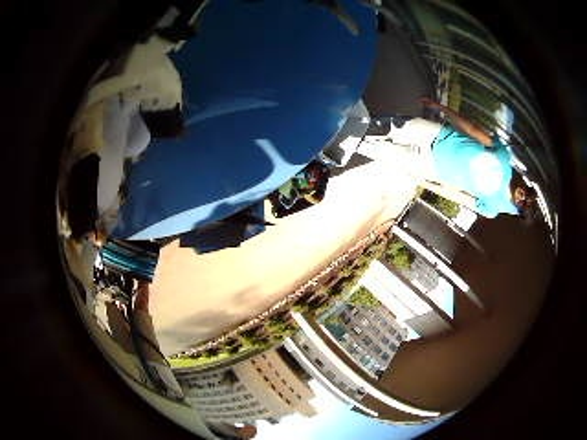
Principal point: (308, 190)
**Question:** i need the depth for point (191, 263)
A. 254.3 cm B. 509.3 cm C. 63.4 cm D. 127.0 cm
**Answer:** D.

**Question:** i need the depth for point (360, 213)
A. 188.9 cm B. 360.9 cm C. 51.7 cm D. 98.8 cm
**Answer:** B.

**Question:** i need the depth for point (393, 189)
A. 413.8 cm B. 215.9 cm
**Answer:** A.

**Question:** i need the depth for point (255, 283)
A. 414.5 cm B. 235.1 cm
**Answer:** B.

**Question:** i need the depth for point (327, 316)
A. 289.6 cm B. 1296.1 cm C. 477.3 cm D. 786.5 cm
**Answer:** C.

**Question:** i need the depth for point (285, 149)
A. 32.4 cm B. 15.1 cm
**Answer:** A.

